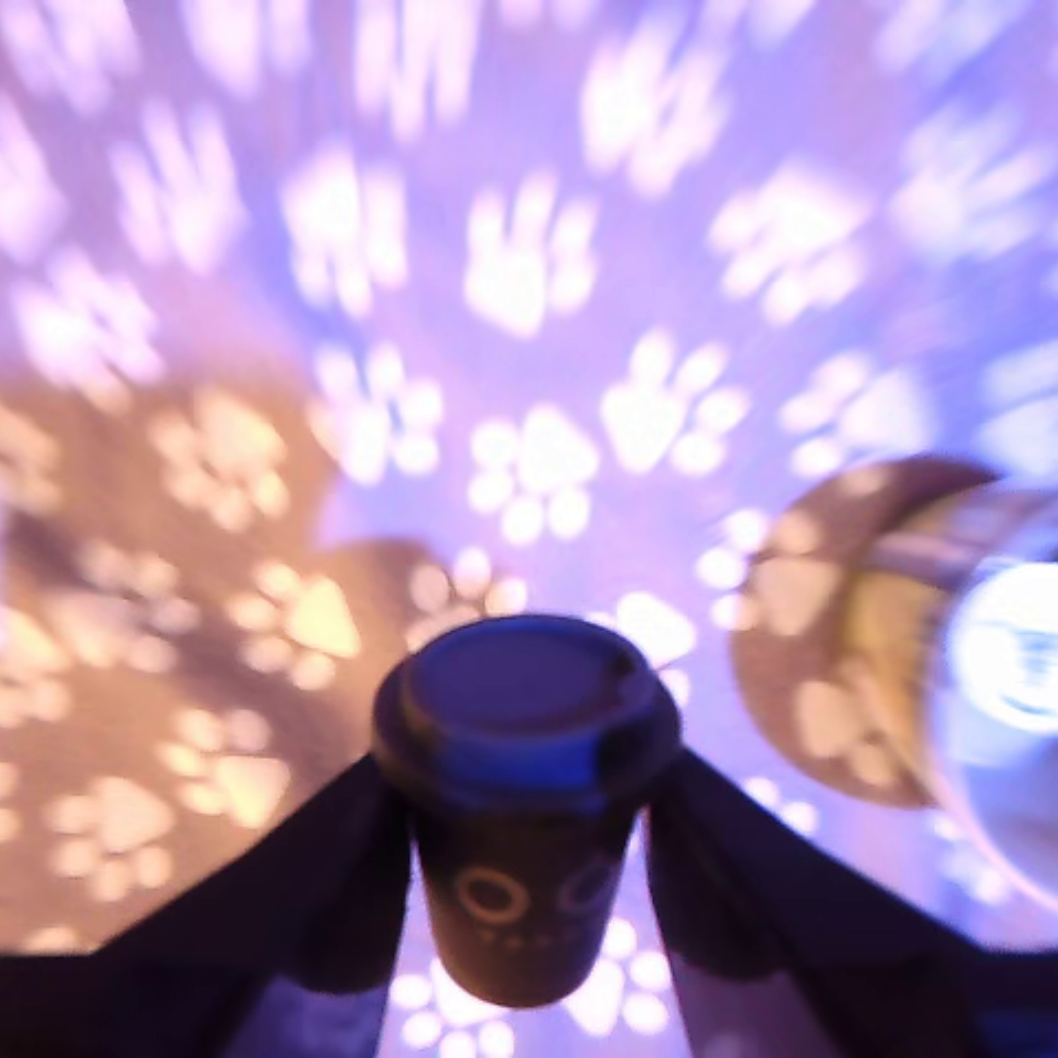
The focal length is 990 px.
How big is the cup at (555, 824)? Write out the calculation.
Actual size ≈ 4.2 cm
Opposite edges: (489, 620), (597, 953)
Size in the image = √((597 − 489)² + (953 − 620)²) = 350 px
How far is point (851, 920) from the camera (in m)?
0.080
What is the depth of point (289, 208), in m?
0.243
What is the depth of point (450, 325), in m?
0.244
